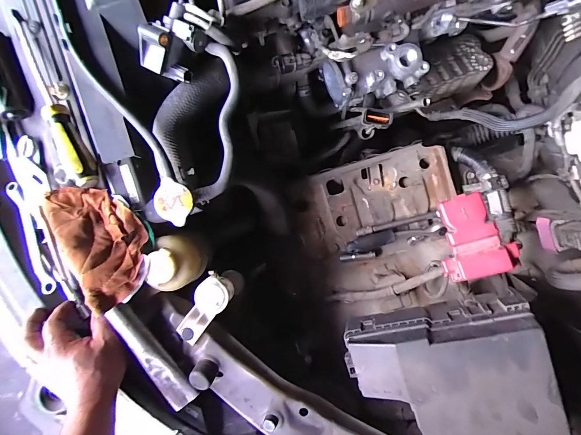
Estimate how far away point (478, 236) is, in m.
0.39
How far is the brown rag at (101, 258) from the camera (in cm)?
40.1
